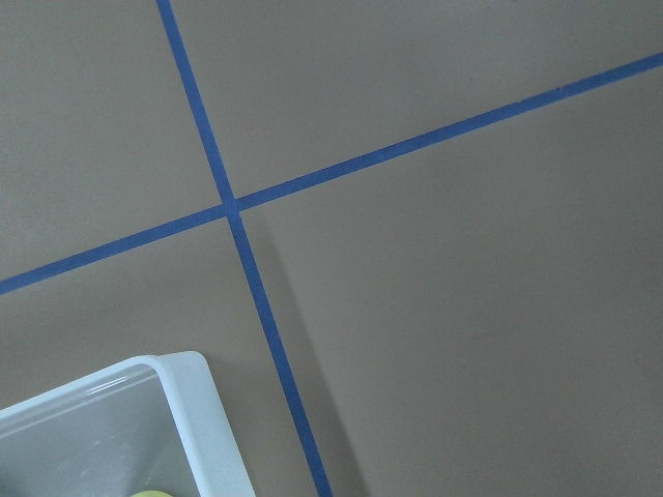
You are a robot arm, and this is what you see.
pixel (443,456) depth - 0.35 m.
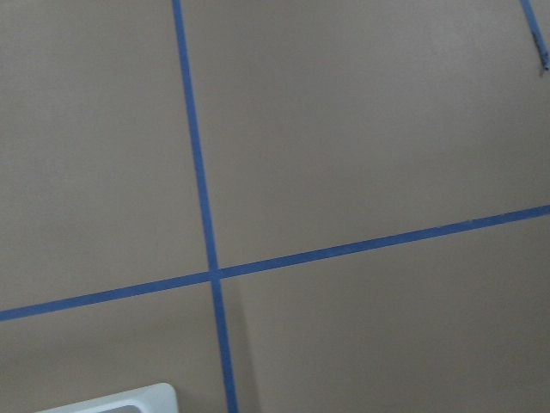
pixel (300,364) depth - 0.38 m.
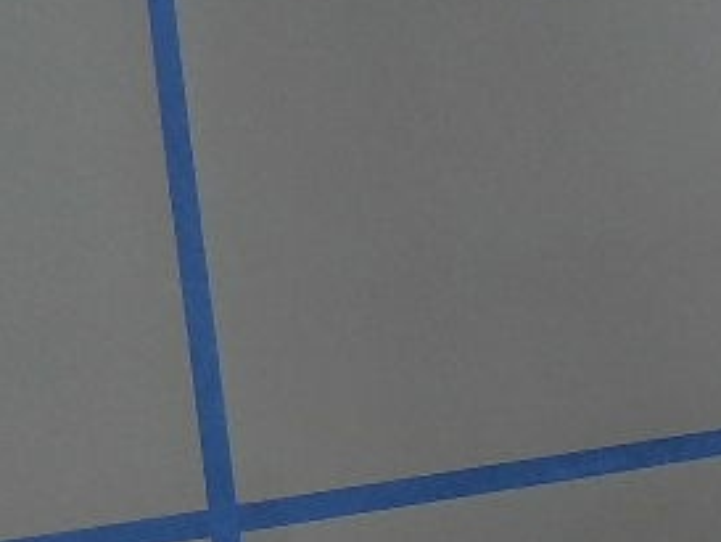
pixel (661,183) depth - 0.43 m.
